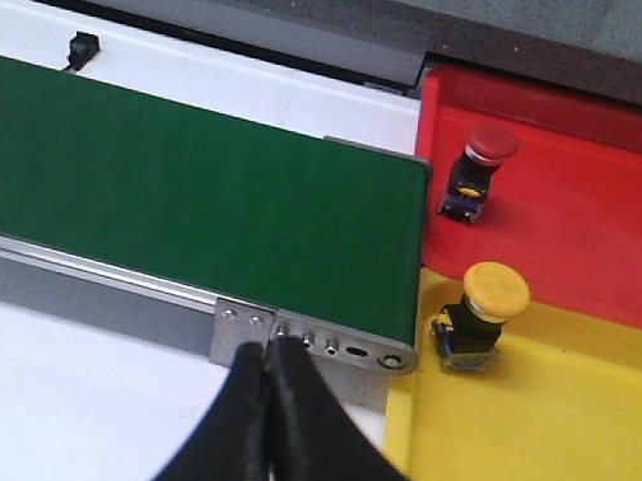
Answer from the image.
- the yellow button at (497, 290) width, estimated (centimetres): 3.6
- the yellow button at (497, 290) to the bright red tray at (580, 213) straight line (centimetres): 20.9
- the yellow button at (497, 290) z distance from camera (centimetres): 36.0
